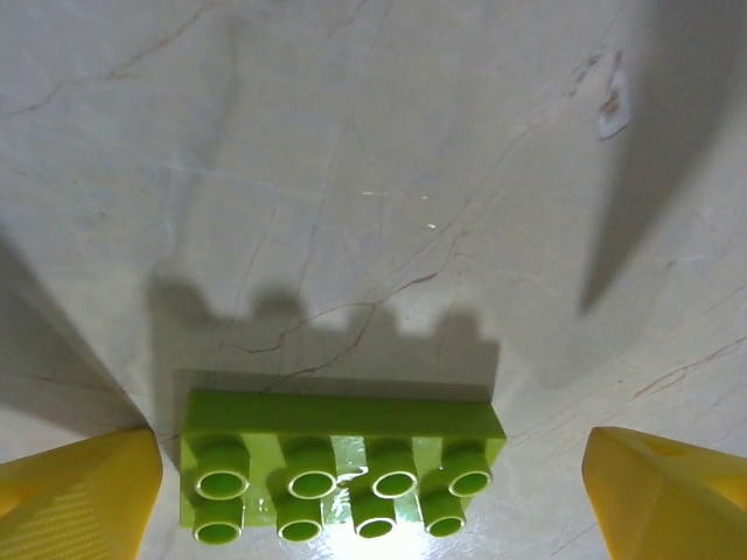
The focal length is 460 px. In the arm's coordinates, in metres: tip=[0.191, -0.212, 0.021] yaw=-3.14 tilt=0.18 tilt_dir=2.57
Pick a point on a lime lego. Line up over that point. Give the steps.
Lime lego: pixel (339, 461)
Where the gripper would land: (370, 454)
Gap right in the image ≈ -0.007 m
Gap up in the image ≈ 0.002 m
Image right, in the arm's axes = (cos(yaw), sin(yaw)) = (cos(-3.14), sin(-3.14)) = (-1.000, -0.002)
Image up, in the arm's axes = (-sin(yaw), cos(yaw)) = (0.002, -1.000)
Move = gap right × image right + gap up × image up = -0.007 × (-1.000, -0.002) + 0.002 × (0.002, -1.000) = (0.007, -0.002) m
Goal = tip + move = (0.191, -0.212) + (0.007, -0.002) = (0.198, -0.214) m
Distance to move = √(0.007² + (-0.002)²) = 0.007 m
Lined up before moving (within 0.02 m)? 0.007 < 0.02, so yes
